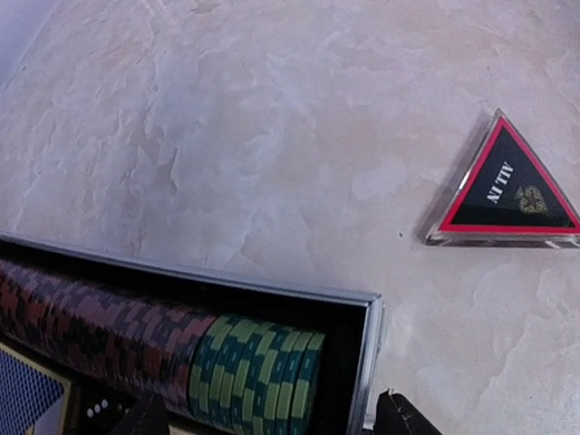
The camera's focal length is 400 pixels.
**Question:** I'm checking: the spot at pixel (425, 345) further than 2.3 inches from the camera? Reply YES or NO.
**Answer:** YES

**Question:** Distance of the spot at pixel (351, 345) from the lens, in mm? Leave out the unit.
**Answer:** 112

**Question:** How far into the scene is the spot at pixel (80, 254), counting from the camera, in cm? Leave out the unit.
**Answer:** 15

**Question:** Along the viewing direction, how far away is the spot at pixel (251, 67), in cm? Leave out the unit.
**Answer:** 21

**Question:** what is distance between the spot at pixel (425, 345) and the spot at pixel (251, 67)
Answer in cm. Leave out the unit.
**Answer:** 17

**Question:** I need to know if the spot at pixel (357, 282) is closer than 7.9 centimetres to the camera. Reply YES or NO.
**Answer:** NO

